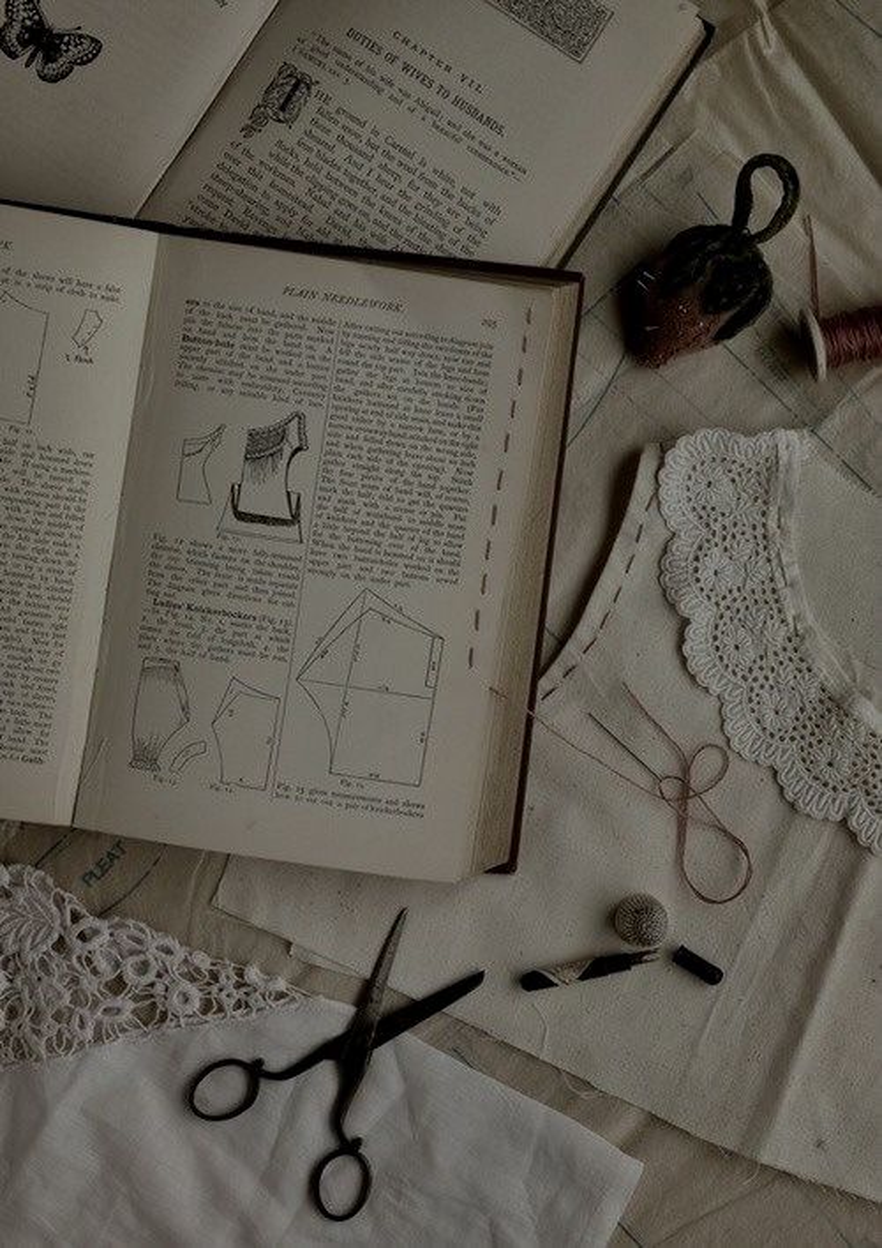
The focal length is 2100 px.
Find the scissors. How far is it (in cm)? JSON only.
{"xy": [346, 1068], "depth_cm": 78.0}
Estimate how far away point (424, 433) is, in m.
0.767
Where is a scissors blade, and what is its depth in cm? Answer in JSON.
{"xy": [374, 994], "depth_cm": 78.2}
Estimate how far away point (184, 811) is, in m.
0.767
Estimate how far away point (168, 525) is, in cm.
76.1
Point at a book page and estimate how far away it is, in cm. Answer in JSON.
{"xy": [314, 556], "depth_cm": 76.6}
